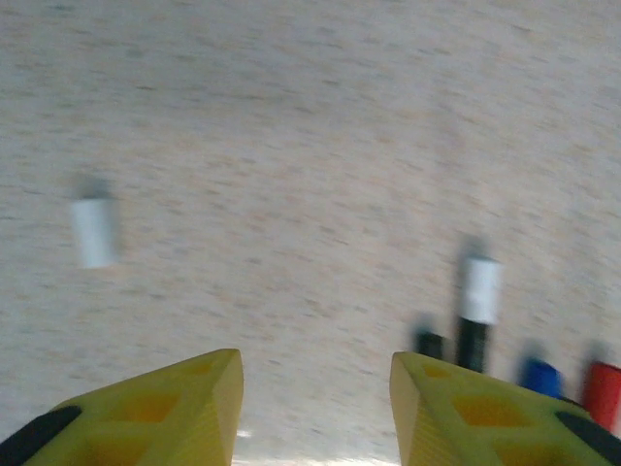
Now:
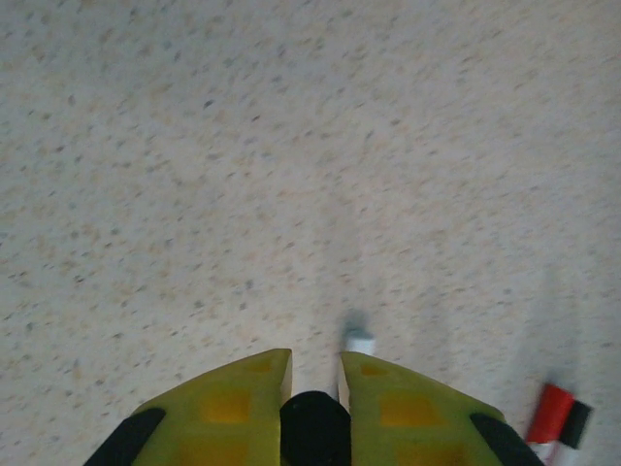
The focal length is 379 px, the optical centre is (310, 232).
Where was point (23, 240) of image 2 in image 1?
[170, 171]
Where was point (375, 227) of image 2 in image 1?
[503, 145]
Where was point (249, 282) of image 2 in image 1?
[373, 206]
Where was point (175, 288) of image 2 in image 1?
[301, 214]
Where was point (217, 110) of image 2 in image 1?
[332, 35]
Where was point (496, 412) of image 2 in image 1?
on the gripper
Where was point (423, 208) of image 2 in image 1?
[559, 121]
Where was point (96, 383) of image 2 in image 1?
[235, 306]
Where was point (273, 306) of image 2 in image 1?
[398, 231]
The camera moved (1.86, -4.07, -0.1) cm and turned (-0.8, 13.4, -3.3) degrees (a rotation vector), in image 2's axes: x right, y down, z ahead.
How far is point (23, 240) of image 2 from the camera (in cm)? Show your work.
In image 1: (170, 171)
Lens distortion: small
With the camera's turn undone = (170, 171) rotated by (0.8, -13.4, 3.3) degrees = (62, 146)
Parallax in y = 146 - 240 = -94 px
Pixels from centre = 146 - 232 = -86 px
Depth = (focal length * move down - pixels from centre * move ahead) / parallax = (379 * (-4.07) - (-86) * (-0.1)) / (-94) = (-1542.53 - 8.6) / (-94) = -1551.13 / (-94) = 16.5 cm
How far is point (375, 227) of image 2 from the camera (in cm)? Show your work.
In image 1: (503, 145)
Lens distortion: small
With the camera's turn undone = (503, 145) rotated by (0.8, -13.4, 3.3) degrees = (406, 155)
Parallax in y = 155 - 227 = -72 px
Pixels from centre = 155 - 232 = -77 px
Depth = (focal length * move down - pixels from centre * move ahead) / parallax = (379 * (-4.07) - (-77) * (-0.1)) / (-72) = (-1542.53 - 7.7) / (-72) = -1550.23 / (-72) = 21.5 cm
